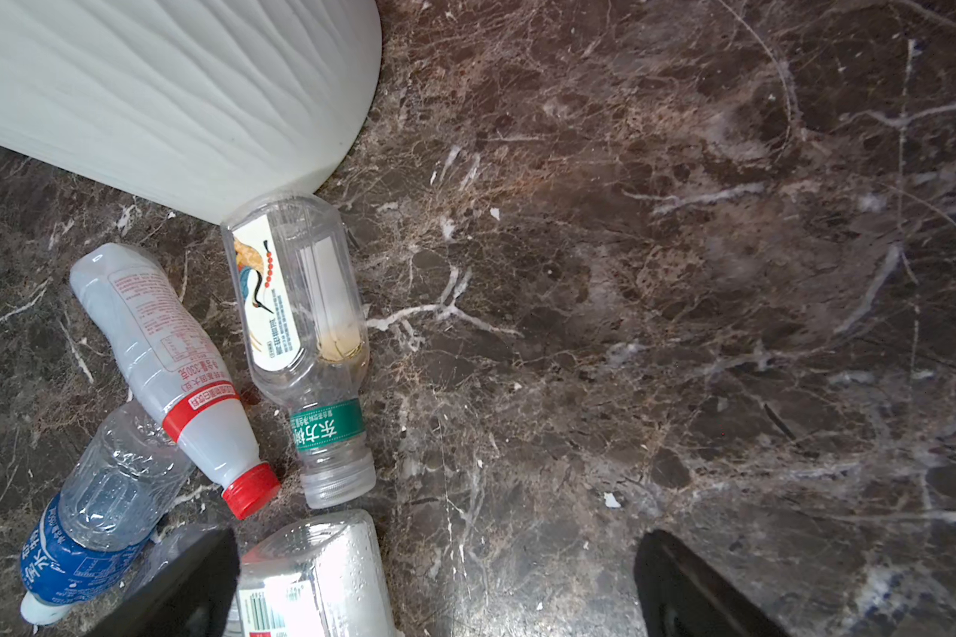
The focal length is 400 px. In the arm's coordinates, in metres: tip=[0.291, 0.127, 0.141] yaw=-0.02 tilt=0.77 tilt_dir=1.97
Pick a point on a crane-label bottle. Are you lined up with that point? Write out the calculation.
Crane-label bottle: pixel (298, 323)
Where the gripper would land if it went straight down: (527, 478)
Gap right in the image ≈ -0.103 m
Gap up in the image ≈ 0.073 m
Image right, in the arm's axes = (cos(yaw), sin(yaw)) = (cos(-0.02), sin(-0.02)) = (1.000, -0.020)
Image up, in the arm's axes = (-sin(yaw), cos(yaw)) = (0.020, 1.000)
Move = gap right * image right + gap up * image up = -0.103 * (1.000, -0.020) + 0.073 * (0.020, 1.000) = (-0.102, 0.075) m
New position = tip + move = (0.291, 0.127) + (-0.102, 0.075) = (0.189, 0.202) m
Length of the move = sqrt((-0.102)^2 + 0.075^2) = 0.127 m
Lined up (within 0.02 m)? 0.127 >= 0.02, so no
